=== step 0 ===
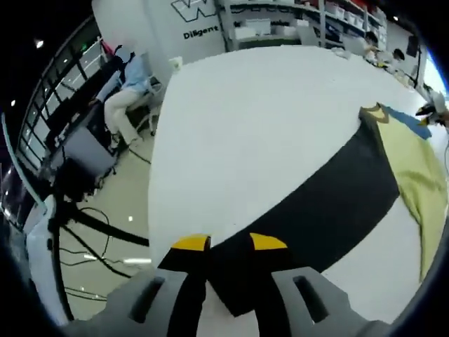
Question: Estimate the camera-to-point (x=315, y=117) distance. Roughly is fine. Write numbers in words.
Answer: two hundred fifty millimetres

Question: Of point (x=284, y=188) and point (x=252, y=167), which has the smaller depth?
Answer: point (x=284, y=188)

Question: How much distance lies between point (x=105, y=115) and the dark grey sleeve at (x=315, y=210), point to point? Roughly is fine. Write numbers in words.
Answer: one thousand eight hundred eighty-six millimetres

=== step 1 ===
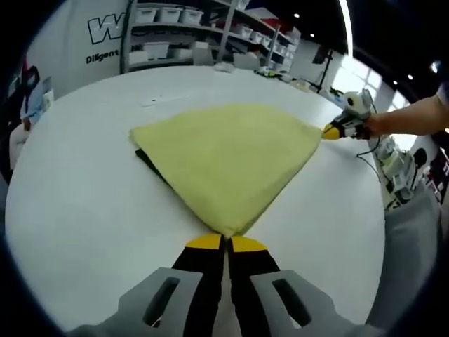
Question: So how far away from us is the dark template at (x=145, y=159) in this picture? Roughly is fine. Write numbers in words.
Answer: one hundred sixty-eight millimetres

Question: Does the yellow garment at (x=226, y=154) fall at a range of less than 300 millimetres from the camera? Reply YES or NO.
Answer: YES

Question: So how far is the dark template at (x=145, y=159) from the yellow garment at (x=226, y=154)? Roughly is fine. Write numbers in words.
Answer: one hundred five millimetres

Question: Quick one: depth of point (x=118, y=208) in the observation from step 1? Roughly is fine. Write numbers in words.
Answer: one hundred seventeen millimetres

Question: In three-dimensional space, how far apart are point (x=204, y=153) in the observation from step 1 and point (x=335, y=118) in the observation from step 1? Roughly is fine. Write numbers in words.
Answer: three hundred seventy-two millimetres

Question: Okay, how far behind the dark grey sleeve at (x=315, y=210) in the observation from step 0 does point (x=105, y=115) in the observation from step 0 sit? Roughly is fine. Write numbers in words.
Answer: one thousand nine millimetres

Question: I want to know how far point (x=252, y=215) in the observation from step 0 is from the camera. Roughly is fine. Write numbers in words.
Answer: one hundred seventy-seven millimetres

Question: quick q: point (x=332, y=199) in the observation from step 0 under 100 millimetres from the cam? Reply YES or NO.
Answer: NO

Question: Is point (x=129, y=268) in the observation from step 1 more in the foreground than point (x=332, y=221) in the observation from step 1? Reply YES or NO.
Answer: YES

